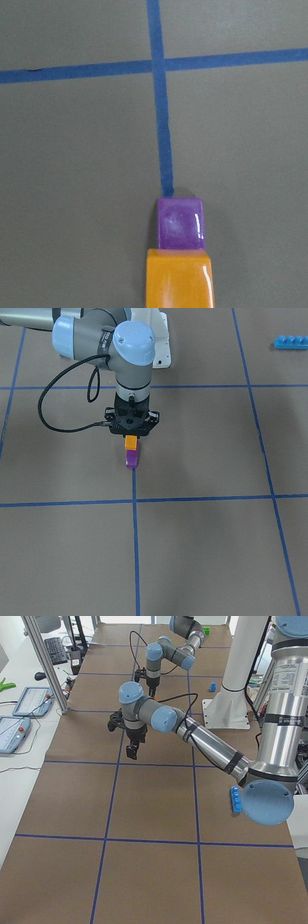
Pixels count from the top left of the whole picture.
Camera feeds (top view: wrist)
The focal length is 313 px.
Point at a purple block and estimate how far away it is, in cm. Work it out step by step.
Position in the image: (180, 226)
Edges: (157, 223), (203, 223)
Span in the image = 203 - 157 = 46 px
Actual span ~ 3.2 cm
Depth = focal length * actual span / span in the image = 313 * 3.2 / 46 = 21.8 cm
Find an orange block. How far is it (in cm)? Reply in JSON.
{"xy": [180, 288], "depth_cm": 15.2}
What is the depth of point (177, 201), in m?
0.21
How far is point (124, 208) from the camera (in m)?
0.23
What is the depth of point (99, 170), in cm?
23.6
